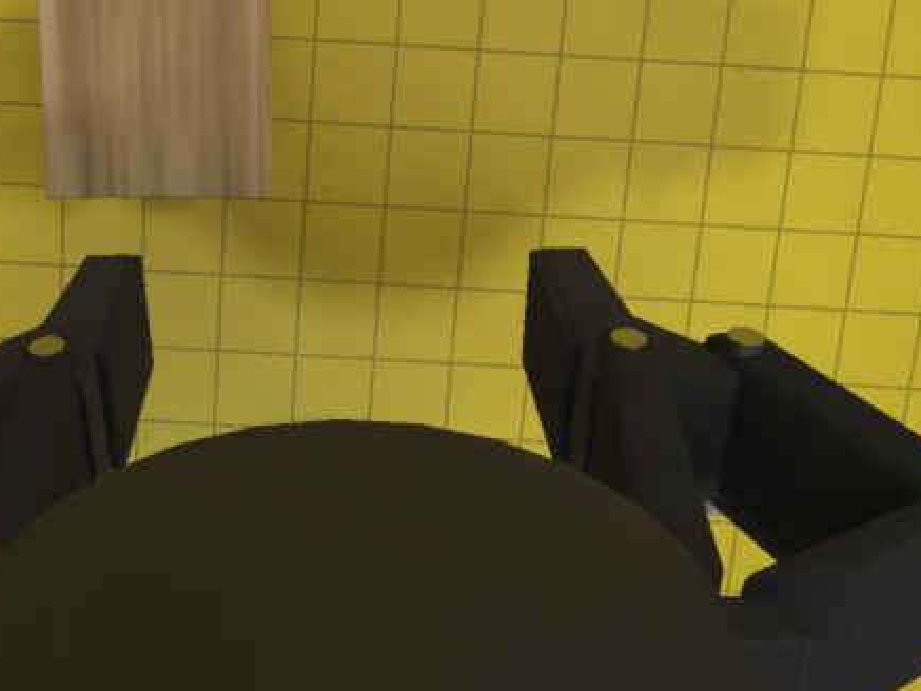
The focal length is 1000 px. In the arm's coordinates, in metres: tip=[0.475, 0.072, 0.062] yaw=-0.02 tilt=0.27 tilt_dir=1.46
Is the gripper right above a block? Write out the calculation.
Block: pixel (154, 85)
Going straight down, the gripper lands at: (329, 245)
Error right in the picture ≈ -0.030 m
Error up in the picture ≈ 0.036 m
Picture right, in the arm's axes = (cos(yaw), sin(yaw)) = (cos(-0.02), sin(-0.02)) = (1.000, -0.020)
Picture up, in the arm's axes = (-sin(yaw), cos(yaw)) = (0.020, 1.000)
Move = error right × picture right + error up × picture up = -0.030 × (1.000, -0.020) + 0.036 × (0.020, 1.000) = (-0.029, 0.037) m
New position = tip + move = (0.475, 0.072) + (-0.029, 0.037) = (0.446, 0.109) m
Distance to move = √((-0.029)² + 0.037²) = 0.047 m
Lined up (within 0.02 m)? 0.047 ≥ 0.02, so no
